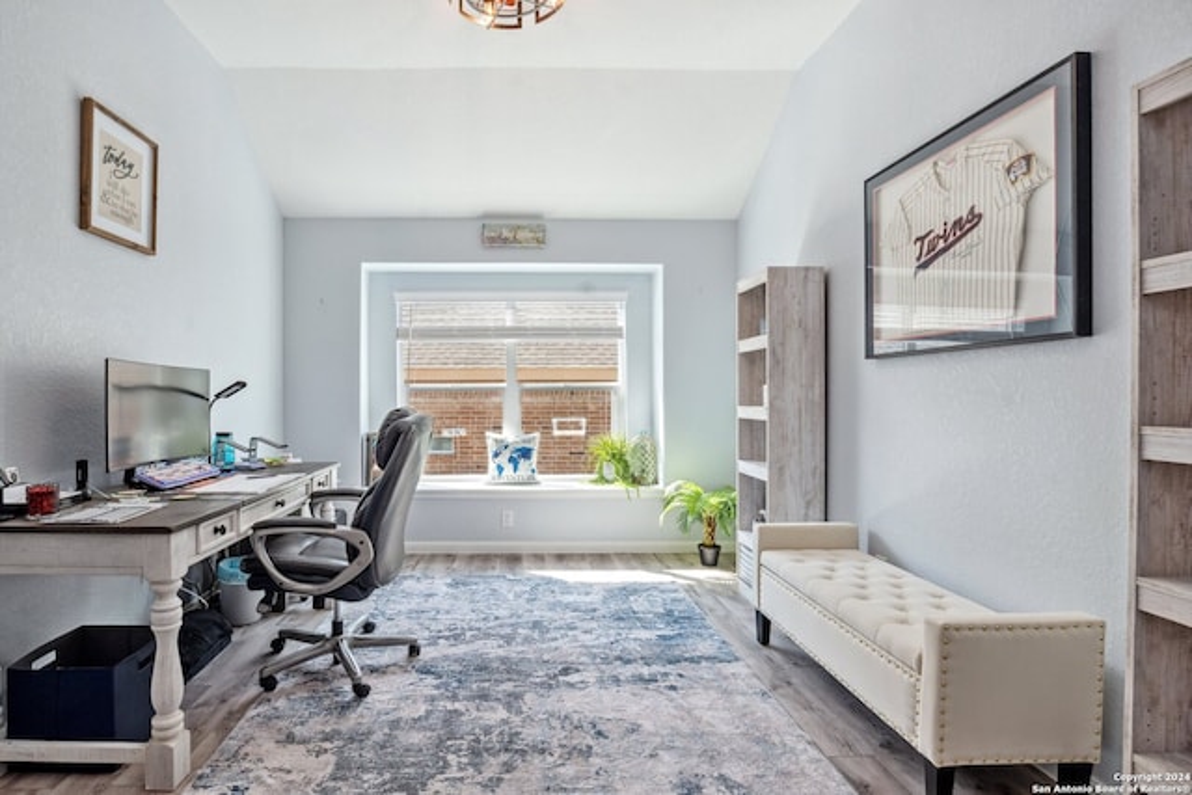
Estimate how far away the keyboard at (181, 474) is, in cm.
306.2
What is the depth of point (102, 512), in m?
2.238
